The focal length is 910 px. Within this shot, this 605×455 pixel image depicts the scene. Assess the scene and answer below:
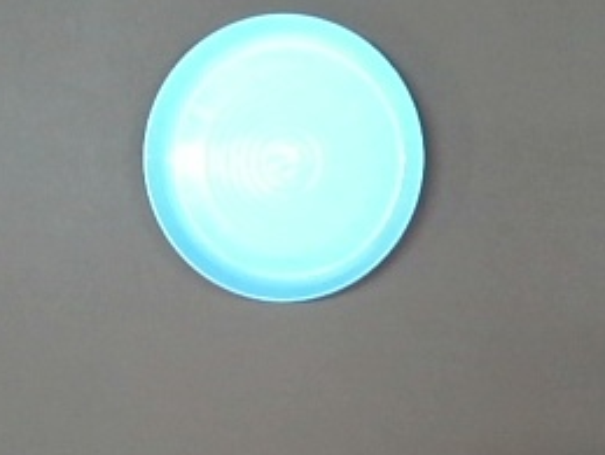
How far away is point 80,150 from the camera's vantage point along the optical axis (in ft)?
2.107

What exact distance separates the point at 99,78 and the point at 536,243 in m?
0.315

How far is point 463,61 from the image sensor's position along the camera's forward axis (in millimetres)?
608

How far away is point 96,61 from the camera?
2.102 feet

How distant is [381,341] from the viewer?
0.614m

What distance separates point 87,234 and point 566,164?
1.077ft

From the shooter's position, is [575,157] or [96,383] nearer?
[575,157]

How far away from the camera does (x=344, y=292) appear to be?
618 millimetres

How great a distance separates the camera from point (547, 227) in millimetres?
600

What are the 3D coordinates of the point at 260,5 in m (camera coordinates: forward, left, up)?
(0.626, 0.027, 0.144)

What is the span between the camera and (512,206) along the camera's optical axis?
0.603 meters

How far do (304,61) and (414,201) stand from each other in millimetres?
116

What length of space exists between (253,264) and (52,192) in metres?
0.149

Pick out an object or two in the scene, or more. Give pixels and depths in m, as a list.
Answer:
- blue plate [283, 157]: 0.617 m

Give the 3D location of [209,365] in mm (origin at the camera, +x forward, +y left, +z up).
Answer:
(630, 65, -97)

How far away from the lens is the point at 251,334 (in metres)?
0.626
